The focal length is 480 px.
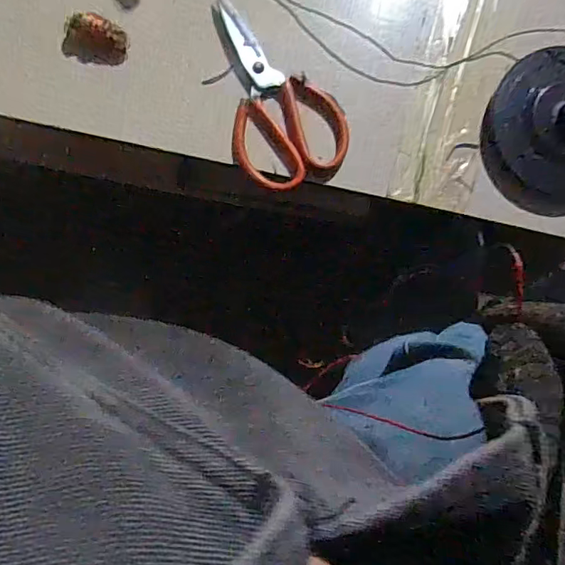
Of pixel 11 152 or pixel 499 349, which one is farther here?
pixel 11 152

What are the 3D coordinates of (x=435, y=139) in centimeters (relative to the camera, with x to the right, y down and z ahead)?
(14.3, -13.2, 49.6)

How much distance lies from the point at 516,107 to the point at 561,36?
7.1cm

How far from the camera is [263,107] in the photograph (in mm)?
483

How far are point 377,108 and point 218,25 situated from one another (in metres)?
0.171

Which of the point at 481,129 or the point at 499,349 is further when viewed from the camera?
the point at 481,129

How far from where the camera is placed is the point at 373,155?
0.493 metres

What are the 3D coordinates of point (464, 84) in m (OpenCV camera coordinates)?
(0.169, -0.183, 0.501)

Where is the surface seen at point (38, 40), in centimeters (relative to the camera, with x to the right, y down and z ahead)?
(-24.0, -23.1, 47.9)

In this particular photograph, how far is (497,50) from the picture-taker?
1.655 feet

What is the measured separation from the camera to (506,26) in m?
0.514

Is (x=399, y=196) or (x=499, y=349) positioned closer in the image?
(x=499, y=349)

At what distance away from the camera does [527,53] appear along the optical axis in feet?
1.643

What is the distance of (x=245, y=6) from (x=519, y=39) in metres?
0.261

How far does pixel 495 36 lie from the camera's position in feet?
1.674

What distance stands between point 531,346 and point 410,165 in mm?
314

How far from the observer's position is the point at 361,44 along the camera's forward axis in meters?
0.505

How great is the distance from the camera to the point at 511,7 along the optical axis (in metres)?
0.518

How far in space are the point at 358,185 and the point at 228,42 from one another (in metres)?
0.182

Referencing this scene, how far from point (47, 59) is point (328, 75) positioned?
0.902 ft

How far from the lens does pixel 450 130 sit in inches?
19.59
